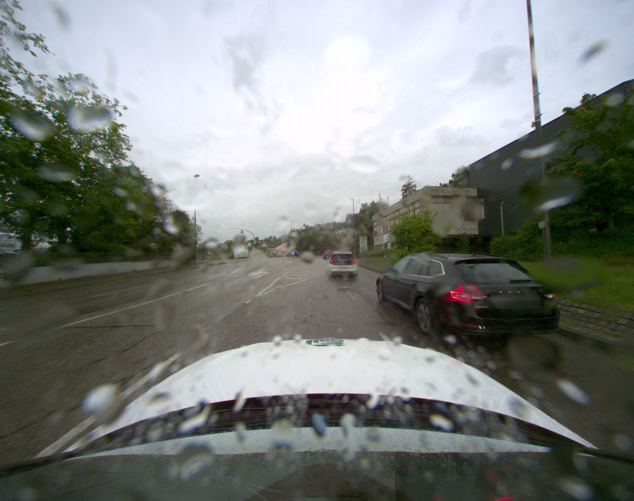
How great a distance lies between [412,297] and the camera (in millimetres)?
4732

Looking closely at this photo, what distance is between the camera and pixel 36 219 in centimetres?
1233

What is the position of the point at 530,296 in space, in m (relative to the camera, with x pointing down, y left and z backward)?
(0.59, -2.66, -3.03)

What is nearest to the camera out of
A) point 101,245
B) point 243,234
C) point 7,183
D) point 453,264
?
point 453,264

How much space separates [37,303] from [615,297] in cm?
1554

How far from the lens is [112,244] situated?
1961 cm

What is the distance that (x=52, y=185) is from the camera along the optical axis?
43.8 ft

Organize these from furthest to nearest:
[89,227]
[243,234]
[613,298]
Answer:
[243,234] → [89,227] → [613,298]

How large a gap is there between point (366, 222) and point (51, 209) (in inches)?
1449

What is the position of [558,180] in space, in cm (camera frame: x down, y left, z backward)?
(-328, -1153, -1152)

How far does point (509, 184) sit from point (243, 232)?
45.5m

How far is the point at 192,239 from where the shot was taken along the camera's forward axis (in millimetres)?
27228

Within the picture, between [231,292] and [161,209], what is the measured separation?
1932cm

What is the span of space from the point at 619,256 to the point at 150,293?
19.4 meters

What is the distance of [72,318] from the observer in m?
5.76

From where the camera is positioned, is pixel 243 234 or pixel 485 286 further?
pixel 243 234

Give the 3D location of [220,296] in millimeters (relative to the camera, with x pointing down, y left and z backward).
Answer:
(1640, 3551, -8390)

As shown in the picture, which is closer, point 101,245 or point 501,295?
point 501,295

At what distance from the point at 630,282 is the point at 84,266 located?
2326 centimetres

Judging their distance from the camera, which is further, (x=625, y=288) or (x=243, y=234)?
(x=243, y=234)

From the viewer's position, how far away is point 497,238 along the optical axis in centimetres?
1553

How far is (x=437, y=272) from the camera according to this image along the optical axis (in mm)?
4060

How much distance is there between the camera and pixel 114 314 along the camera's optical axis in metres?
6.14
